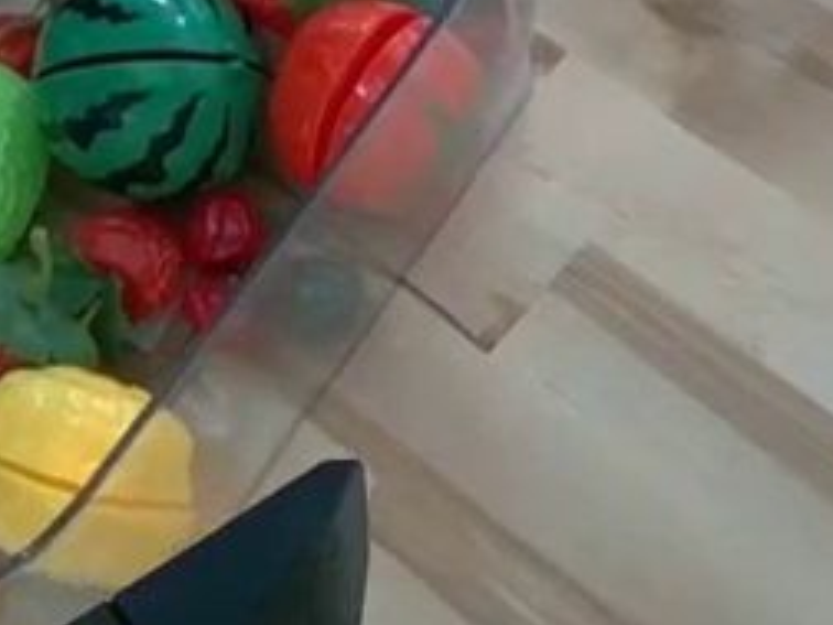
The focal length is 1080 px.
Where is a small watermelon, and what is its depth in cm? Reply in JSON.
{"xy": [147, 64], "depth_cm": 26.8}
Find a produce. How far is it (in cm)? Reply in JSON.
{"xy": [21, 438], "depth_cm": 24.5}
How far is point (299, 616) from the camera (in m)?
0.081
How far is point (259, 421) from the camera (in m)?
0.289
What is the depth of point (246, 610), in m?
0.072
